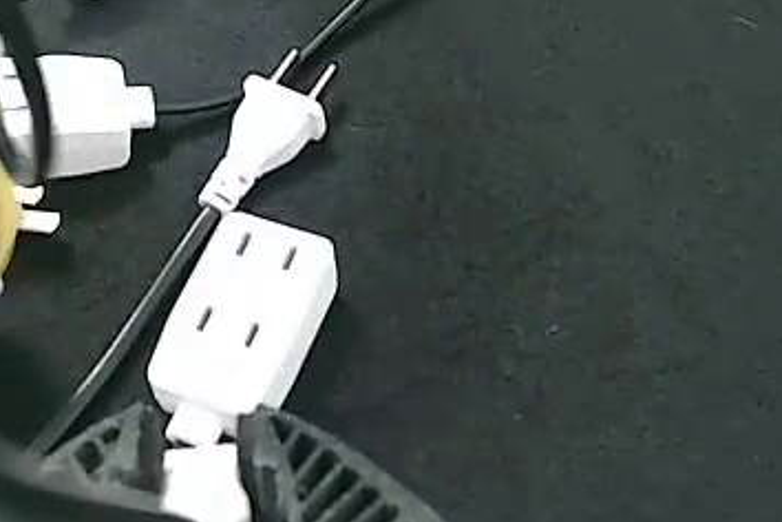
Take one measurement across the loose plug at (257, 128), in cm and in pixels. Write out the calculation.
Real span: about 2.1 cm
Opposite edges: (232, 119), (304, 147)
Span in pixels = sqrt((304 - 232)^2 + (147 - 119)^2) = 77 px
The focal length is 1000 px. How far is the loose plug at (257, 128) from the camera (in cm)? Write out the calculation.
Depth = focal length * real span / span in pixels = 1000 * 2.1 / 77 = 27.3 cm
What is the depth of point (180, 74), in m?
0.292
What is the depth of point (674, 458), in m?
0.220
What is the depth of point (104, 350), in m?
0.248
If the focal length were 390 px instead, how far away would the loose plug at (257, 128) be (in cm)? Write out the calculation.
Depth = focal length * real span / span in pixels = 390 * 2.1 / 77 = 10.6 cm
